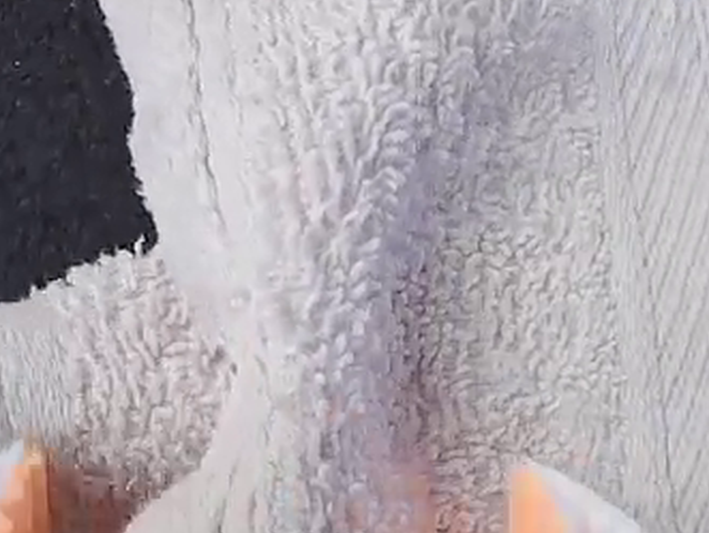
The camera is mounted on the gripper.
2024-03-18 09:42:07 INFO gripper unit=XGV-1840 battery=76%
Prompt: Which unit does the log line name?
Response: The log line names unit XGV-1840.

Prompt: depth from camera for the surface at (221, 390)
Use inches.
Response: 4.9 inches

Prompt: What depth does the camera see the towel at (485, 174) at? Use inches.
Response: 5.3 inches

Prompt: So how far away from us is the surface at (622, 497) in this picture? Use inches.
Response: 5.0 inches

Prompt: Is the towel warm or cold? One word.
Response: Unknown

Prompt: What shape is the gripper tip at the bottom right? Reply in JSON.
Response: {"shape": "pointed, roughly triangular"}

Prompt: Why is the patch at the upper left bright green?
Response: It's black, not green.

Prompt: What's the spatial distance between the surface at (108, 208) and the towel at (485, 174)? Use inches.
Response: 1.7 inches

